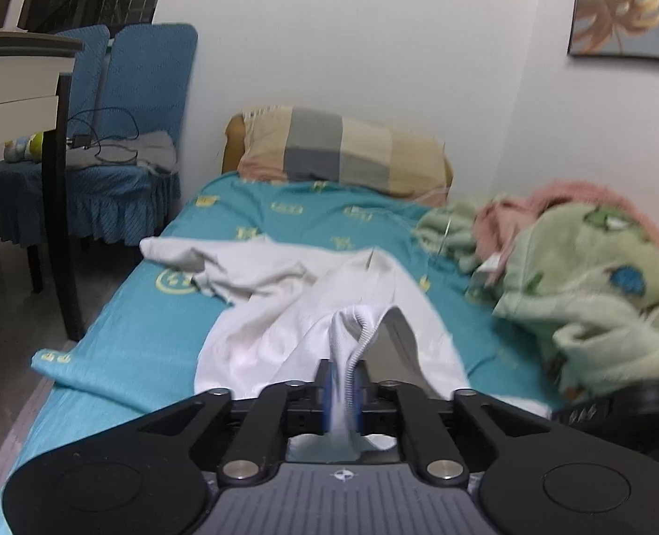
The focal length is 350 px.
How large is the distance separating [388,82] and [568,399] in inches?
51.03

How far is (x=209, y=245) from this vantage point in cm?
49.0

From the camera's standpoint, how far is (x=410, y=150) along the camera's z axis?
119.9cm

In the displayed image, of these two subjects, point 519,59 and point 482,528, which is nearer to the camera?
point 482,528

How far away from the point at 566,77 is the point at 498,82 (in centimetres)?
35.4

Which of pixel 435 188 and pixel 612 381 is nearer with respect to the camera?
pixel 612 381

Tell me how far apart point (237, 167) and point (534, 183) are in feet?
3.778

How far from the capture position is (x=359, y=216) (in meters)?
0.895

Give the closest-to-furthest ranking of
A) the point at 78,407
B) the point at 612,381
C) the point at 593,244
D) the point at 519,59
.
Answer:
1. the point at 78,407
2. the point at 612,381
3. the point at 593,244
4. the point at 519,59

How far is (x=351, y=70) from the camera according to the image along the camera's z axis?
4.058ft

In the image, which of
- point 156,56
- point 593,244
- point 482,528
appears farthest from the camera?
point 156,56

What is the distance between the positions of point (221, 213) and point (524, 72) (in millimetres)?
1480

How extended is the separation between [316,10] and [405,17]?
0.369 metres

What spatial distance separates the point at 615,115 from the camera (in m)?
0.774

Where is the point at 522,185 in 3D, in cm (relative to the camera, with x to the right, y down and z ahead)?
(82.7, -36.6, 130.9)

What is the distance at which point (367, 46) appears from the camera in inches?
47.11

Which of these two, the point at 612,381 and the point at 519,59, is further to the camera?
the point at 519,59

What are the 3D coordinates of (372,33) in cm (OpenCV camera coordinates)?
(16.3, -95.6, 117.3)

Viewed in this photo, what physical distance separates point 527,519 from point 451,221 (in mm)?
884

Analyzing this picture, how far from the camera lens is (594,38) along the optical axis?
2.542 ft

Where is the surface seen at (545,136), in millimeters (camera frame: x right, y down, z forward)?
(875, -552, 1150)

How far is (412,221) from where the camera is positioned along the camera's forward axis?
3.197 ft

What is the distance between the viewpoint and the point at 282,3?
108.7 centimetres
